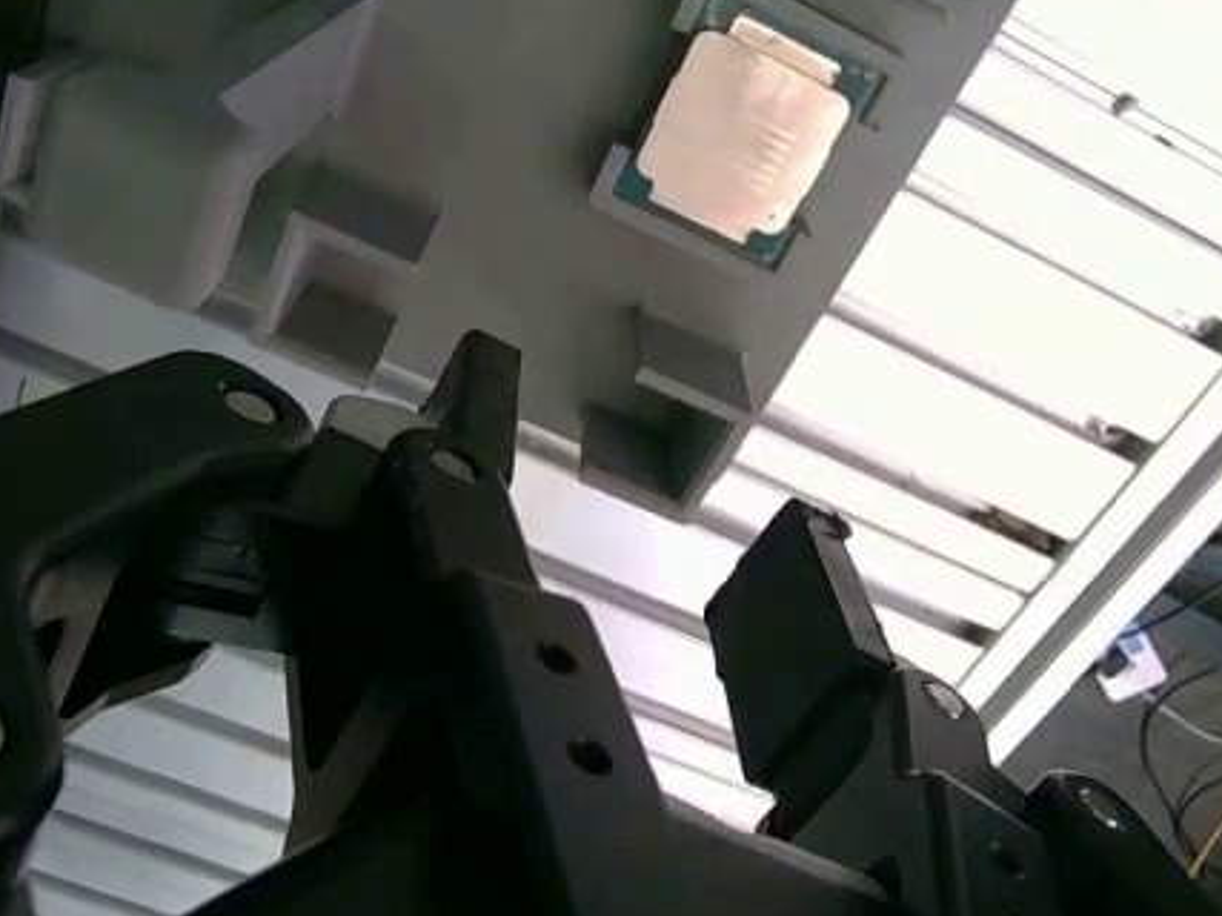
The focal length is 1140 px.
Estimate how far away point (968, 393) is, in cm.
33.7
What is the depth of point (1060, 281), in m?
0.318
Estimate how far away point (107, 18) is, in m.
0.284
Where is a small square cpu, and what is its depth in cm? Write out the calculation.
Pixel: (774, 78)
Endpoints: (681, 248), (801, 7)
Apparent size = sqrt((801 - 681)**2 + (248 - 7)**2) = 269 px
True size ~ 6.4 cm
Depth = focal length * true size / apparent size = 1140 * 6.4 / 269 = 27.1 cm
